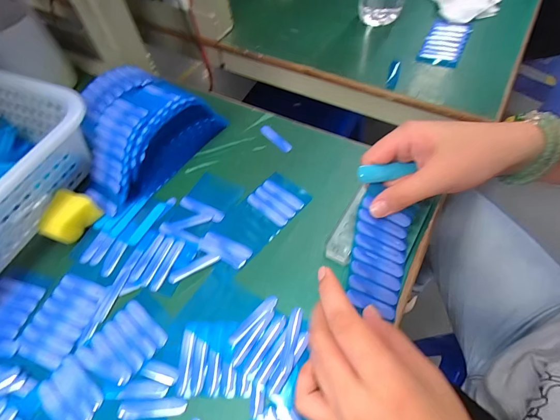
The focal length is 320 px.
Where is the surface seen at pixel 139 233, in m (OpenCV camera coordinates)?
(-0.141, 0.023, 0.318)

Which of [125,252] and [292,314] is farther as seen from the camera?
[125,252]

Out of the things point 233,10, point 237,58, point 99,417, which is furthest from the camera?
point 233,10

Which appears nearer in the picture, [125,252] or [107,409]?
[107,409]

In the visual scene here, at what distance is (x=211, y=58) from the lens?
21.68 inches

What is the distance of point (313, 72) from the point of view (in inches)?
17.67

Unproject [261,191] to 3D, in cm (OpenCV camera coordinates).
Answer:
(-2.0, -1.9, 33.6)

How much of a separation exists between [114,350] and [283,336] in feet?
0.458

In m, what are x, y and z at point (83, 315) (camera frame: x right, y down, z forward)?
(-0.173, 0.093, 0.280)

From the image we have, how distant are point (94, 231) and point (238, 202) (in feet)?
0.488

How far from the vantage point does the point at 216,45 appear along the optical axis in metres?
0.504

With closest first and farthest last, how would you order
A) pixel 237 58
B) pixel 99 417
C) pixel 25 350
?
1. pixel 99 417
2. pixel 25 350
3. pixel 237 58

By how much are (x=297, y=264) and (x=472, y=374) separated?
0.346 meters

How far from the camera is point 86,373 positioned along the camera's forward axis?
253mm

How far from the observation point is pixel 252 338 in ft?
0.847

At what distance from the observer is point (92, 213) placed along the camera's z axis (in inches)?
12.74

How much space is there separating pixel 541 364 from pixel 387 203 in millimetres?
247

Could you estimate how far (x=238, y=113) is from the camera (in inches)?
16.00

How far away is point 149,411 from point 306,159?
10.67 inches

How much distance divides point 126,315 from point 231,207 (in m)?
0.136

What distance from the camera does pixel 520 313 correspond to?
1.419ft

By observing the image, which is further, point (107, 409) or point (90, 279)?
point (90, 279)

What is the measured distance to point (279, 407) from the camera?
0.749 ft
